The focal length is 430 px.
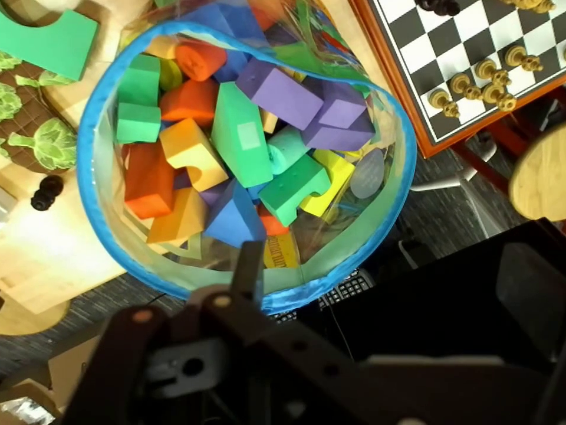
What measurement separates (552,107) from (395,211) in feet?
4.862

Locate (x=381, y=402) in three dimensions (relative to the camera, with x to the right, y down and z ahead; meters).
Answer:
(0.017, 0.032, 0.072)

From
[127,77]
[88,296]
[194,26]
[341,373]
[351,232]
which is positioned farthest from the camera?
[88,296]

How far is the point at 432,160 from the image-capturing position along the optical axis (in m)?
1.739

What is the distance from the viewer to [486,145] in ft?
5.239

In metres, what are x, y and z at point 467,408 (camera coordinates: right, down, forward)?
(0.035, 0.038, 0.081)

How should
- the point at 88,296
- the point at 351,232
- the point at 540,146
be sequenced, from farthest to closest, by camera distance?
the point at 88,296 → the point at 540,146 → the point at 351,232

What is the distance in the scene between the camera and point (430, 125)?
2.108 feet

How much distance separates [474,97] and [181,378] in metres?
0.568

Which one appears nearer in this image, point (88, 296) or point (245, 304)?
point (245, 304)

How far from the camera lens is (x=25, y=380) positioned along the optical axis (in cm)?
221.0

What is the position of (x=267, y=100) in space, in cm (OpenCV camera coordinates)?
(-1.3, -10.2, 39.7)

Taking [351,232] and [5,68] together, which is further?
[5,68]

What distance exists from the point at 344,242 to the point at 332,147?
4.16 inches

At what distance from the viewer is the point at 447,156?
5.723ft

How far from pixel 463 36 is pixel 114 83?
46.8cm

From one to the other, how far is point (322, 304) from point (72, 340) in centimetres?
157.1

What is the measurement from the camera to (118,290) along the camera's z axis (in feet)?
6.579

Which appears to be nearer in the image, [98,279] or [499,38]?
[499,38]

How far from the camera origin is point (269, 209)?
49.5 cm

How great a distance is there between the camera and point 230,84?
41.7cm

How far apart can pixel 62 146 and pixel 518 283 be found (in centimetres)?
60.1

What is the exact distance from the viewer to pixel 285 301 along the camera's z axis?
46.9 centimetres
